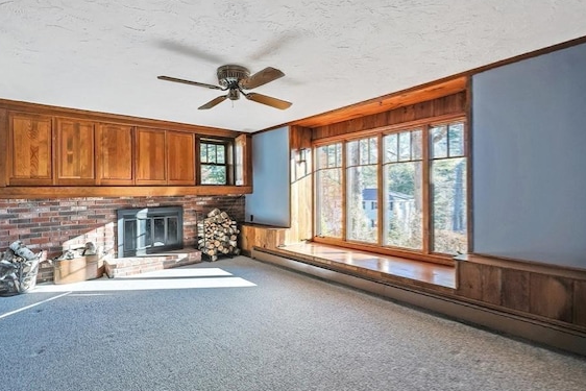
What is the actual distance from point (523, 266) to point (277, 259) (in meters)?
3.34

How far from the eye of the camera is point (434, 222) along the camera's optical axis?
13.7ft

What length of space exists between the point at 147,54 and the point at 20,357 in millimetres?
2548

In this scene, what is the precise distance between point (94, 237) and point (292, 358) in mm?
3903

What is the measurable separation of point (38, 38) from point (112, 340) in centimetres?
242

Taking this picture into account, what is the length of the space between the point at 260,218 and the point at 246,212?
1.74 feet

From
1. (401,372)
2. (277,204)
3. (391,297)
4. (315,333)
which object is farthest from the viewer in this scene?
(277,204)

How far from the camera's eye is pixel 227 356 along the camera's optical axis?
8.25ft

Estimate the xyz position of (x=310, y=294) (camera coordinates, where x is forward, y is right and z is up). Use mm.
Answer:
(3971, 198, -1169)

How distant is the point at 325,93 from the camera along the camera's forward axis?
3955 millimetres

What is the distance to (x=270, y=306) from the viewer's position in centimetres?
359

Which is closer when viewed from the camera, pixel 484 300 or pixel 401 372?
pixel 401 372

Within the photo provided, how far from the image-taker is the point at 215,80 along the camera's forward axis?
3.37m

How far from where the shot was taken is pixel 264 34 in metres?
2.43

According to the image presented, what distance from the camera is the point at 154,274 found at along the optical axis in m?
4.92

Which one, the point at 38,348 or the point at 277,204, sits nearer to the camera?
the point at 38,348

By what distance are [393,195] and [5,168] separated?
194 inches

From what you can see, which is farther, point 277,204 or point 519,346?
point 277,204

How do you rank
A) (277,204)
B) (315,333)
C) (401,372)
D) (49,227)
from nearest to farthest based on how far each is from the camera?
(401,372) < (315,333) < (49,227) < (277,204)

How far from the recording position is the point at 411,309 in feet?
11.5

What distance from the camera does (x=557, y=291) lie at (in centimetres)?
267

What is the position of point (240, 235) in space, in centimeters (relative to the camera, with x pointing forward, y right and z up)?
(637, -101, -76)

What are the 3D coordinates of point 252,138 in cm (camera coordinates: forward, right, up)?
(645, -78, 111)
